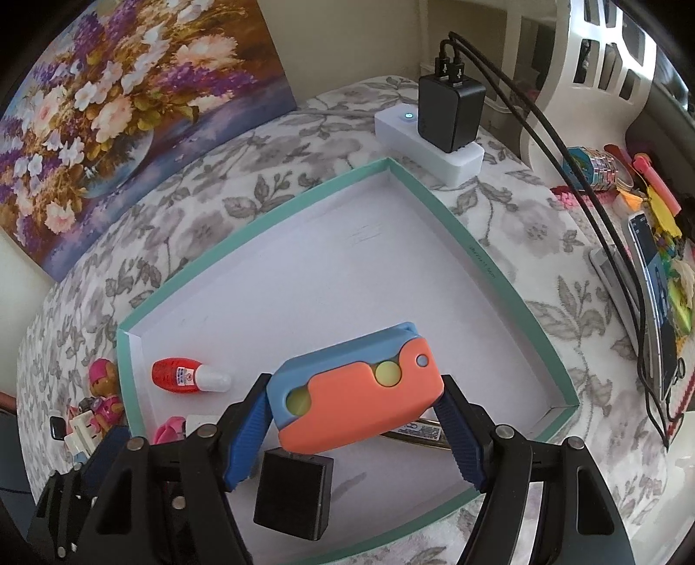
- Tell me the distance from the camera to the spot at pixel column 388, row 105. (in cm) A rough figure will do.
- 28 centimeters.
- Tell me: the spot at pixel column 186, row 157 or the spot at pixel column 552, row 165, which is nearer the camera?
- The spot at pixel column 552, row 165.
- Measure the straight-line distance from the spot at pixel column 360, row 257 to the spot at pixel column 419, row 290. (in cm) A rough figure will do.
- 5 centimeters.
